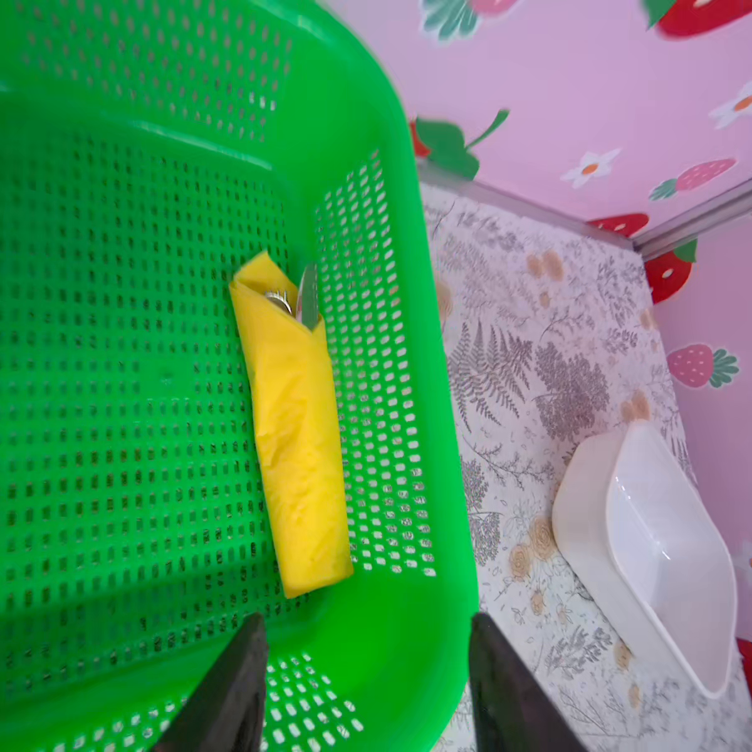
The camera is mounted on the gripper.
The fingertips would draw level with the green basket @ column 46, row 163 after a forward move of 0.206 meters.
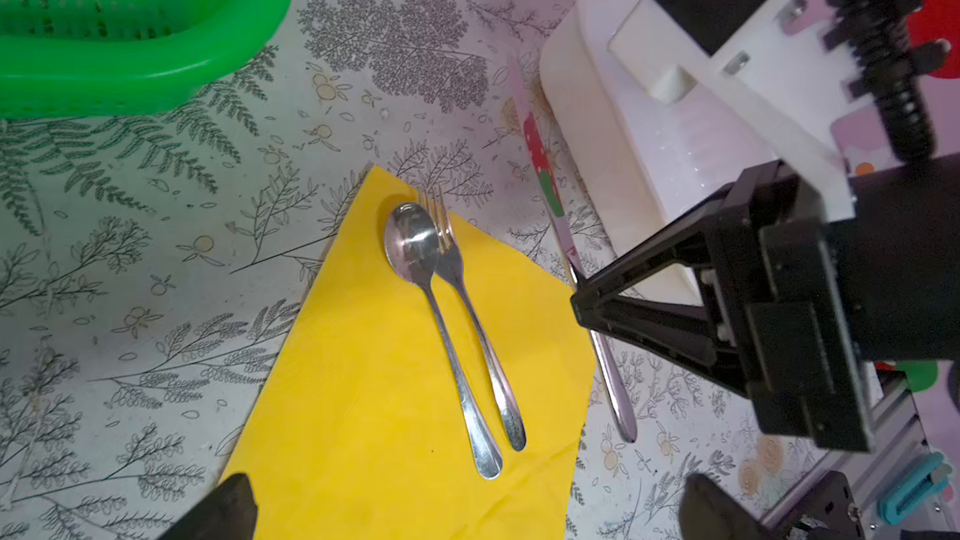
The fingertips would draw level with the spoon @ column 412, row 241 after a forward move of 0.180 meters.
